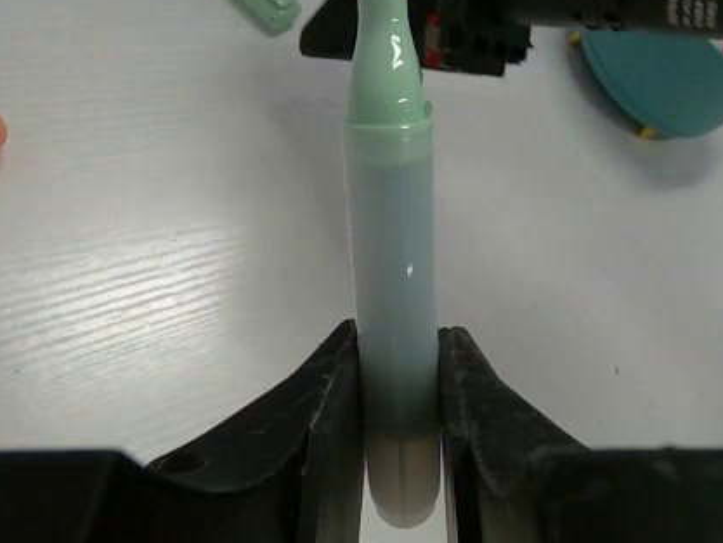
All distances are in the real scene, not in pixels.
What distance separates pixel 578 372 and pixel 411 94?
12.04 inches

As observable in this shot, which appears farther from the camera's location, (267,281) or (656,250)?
(656,250)

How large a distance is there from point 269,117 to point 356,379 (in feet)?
0.887

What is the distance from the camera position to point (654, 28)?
0.238m

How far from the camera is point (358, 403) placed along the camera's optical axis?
98 mm

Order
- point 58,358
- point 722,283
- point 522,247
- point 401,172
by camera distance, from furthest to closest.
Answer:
point 722,283
point 522,247
point 58,358
point 401,172

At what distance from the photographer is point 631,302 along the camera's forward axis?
16.34 inches

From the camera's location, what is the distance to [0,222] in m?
0.283

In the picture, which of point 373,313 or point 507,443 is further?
point 373,313

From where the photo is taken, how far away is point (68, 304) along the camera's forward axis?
0.281 metres

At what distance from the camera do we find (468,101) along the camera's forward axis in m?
0.424

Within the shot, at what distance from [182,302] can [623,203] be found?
0.302m

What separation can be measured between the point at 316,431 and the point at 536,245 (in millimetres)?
332

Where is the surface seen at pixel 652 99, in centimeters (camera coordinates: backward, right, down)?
(-44.9, 20.1, -11.9)

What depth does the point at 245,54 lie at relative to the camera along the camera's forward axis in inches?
14.41

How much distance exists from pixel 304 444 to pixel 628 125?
18.59 inches

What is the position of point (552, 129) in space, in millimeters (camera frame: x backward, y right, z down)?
(-448, 129, -96)

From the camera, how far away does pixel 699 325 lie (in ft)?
1.425

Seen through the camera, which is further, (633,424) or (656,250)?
(656,250)

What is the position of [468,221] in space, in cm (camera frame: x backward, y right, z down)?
(-38.5, 6.2, -2.9)

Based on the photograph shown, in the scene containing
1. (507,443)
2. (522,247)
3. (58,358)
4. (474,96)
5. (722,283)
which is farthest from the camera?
(722,283)

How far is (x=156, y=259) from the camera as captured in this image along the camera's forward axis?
303 mm

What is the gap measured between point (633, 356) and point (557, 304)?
0.198 ft
